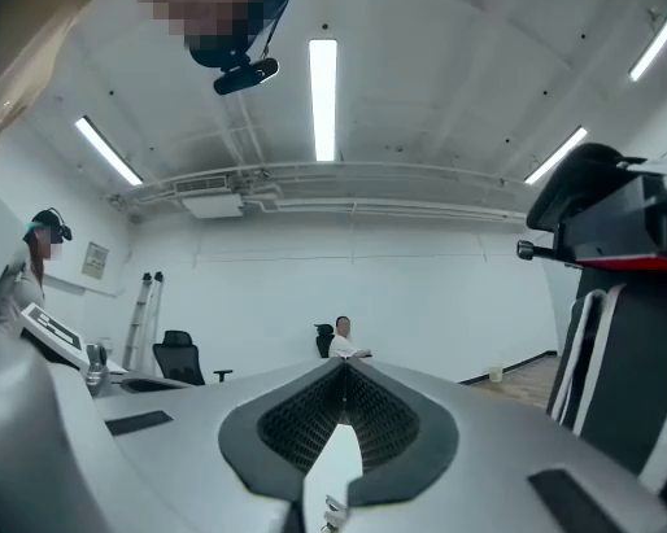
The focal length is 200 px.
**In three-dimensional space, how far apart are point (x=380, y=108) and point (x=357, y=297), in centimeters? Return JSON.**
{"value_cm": 262.7}

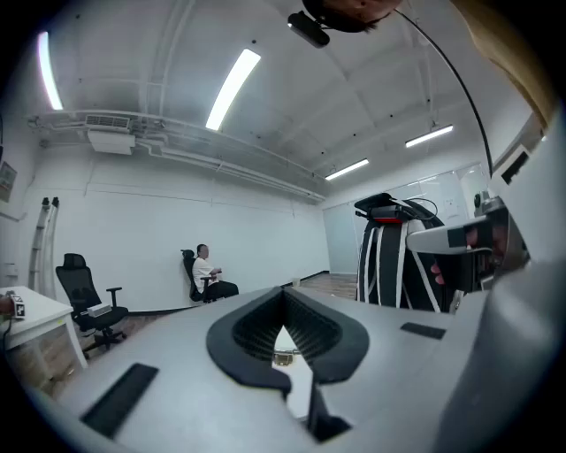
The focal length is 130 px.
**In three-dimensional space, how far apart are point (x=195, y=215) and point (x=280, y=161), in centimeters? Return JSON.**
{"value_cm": 249.8}

